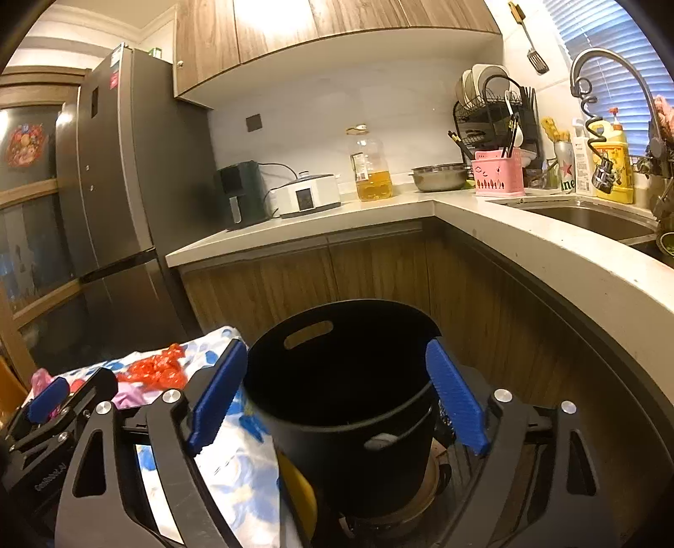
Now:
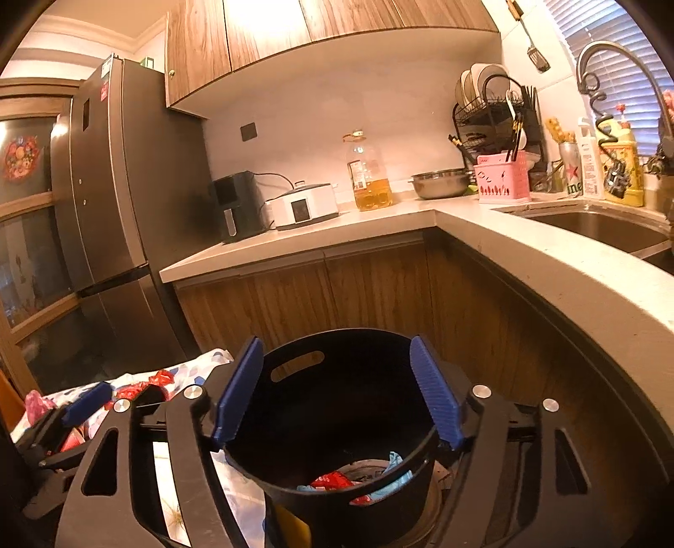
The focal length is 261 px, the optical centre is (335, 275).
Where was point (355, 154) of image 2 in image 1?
[358, 147]
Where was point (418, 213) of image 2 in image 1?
[418, 204]
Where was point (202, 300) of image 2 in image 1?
[207, 284]
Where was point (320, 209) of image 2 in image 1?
[324, 199]
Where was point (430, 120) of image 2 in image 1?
[431, 116]
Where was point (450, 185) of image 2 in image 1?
[448, 179]
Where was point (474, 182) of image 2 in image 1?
[472, 177]
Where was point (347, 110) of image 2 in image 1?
[350, 104]
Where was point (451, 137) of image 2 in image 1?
[450, 133]
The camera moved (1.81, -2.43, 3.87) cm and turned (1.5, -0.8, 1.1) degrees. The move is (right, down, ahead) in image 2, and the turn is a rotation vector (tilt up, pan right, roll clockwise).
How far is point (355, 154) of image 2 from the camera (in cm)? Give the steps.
Same point in image 1: (358, 147)
Lens distortion: too large to triangulate
Depth ≈ 98.4 cm
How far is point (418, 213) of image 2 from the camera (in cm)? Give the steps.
Same point in image 1: (418, 204)
Lens distortion: small
With the camera's turn undone = (418, 204) rotated by (-1.5, 0.8, -1.1) degrees = (420, 209)
Shift in y = 209 - 213 = -4 px, too small to triangulate
Depth ≈ 67.8 cm
